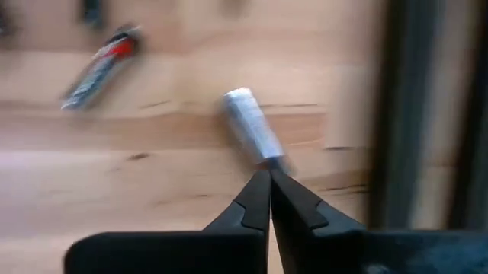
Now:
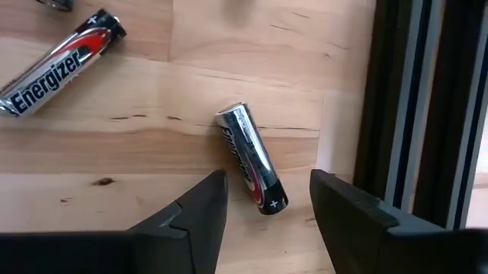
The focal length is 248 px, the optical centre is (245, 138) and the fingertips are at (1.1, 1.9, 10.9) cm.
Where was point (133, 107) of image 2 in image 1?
[157, 96]
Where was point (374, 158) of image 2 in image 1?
[385, 130]
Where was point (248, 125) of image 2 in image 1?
[248, 106]
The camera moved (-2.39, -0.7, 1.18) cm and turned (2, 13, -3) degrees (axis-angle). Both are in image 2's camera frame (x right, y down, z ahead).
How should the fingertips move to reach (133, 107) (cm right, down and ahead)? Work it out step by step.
In image 1: (157, 96)
Lens distortion: small
Corrected for the turn = (157, 96) rotated by (-2, -13, 3) degrees = (90, 94)
Parallax in x = 90 - 133 = -43 px
Pixels from centre = 90 - 245 = -155 px
Depth = (focal length * move right - pixels from centre * move ahead) / parallax = (248 * (-2.39) - (-155) * 1.18) / (-43) = (-592.72 - (-182.9)) / (-43) = -409.82 / (-43) = 9.5 cm
Right of the camera = (x - centre x) * depth / focal length = (133 - 245) * 9.5 / 248 = -4.3 cm
Down from the camera = (y - centre y) * depth / focal length = (107 - 138) * 9.5 / 248 = -1.2 cm
From the fingertips = (right, down, depth) - fingertips = (-4.3, -1.2, 9.5) - (1.1, 1.9, 10.9) = (-5.4, -3.1, -1.4) cm
Would closing now pinch that exact spot? no
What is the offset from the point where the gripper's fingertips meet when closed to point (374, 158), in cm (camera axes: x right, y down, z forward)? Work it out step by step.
In image 1: (385, 130)
Lens distortion: small
Corrected for the turn = (385, 130) rotated by (-2, -13, 3) degrees = (318, 144)
Parallax in x = 318 - 374 = -56 px
Pixels from centre = 318 - 245 = 73 px
Depth = (focal length * move right - pixels from centre * move ahead) / parallax = (248 * (-2.39) - 73 * 1.18) / (-56) = (-592.72 - 86.14) / (-56) = -678.86 / (-56) = 12.1 cm
Right of the camera = (x - centre x) * depth / focal length = (374 - 245) * 12.1 / 248 = 6.3 cm
Down from the camera = (y - centre y) * depth / focal length = (158 - 138) * 12.1 / 248 = 1.0 cm
From the fingertips = (right, down, depth) - fingertips = (6.3, 1.0, 12.1) - (1.1, 1.9, 10.9) = (5.2, -0.9, 1.2) cm
Would closing now pinch that exact spot? no
